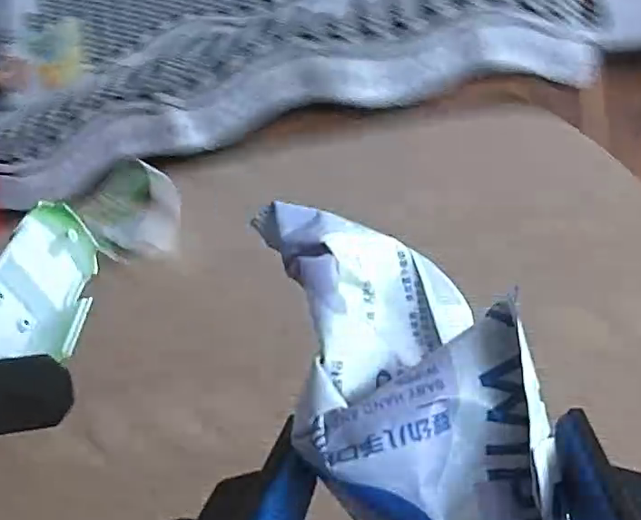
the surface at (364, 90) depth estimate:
106 cm
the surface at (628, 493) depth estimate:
7 cm
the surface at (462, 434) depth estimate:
9 cm
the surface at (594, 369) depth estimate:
26 cm
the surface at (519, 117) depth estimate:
53 cm
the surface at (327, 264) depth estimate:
11 cm
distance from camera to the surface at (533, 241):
36 cm
